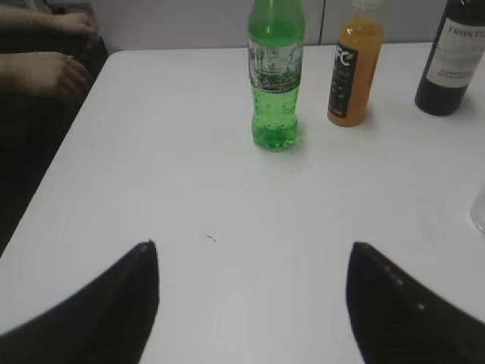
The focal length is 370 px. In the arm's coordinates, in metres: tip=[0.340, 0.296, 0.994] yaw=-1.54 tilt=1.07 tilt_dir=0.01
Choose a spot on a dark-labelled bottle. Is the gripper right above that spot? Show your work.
Dark-labelled bottle: at (458, 45)
Going straight down, the gripper lands: below the picture
Error right in the picture ~ 0.241 m
Error up in the picture ~ 0.337 m
Picture right, in the arm's axes = (cos(yaw), sin(yaw)) = (cos(-1.54), sin(-1.54)) = (0.031, -1.000)
Picture up, in the arm's axes = (-sin(yaw), cos(yaw)) = (1.000, 0.031)
Move = error right * picture right + error up * picture up = 0.241 * (0.031, -1.000) + 0.337 * (1.000, 0.031) = (0.344, -0.231) m
Target = tip + move = (0.340, 0.296) + (0.344, -0.231) = (0.684, 0.065) m
Distance to move = sqrt(0.344**2 + (-0.231)**2) = 0.414 m
Lined up (within 0.02 m)? 0.414 >= 0.02, so no
